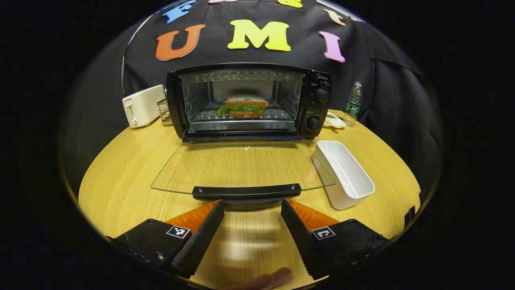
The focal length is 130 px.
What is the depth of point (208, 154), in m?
0.244
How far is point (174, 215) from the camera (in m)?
0.127
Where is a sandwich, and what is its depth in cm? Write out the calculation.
Pixel: (246, 105)
Opposite edges: (225, 105), (268, 105)
Span in pixels = 268 - 225 = 43 px
Real span: about 9.4 cm
Depth = focal length * real span / span in pixels = 130 * 9.4 / 43 = 28.4 cm
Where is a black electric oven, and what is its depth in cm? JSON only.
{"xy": [294, 88], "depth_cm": 24.7}
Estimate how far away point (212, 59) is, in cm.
45.2
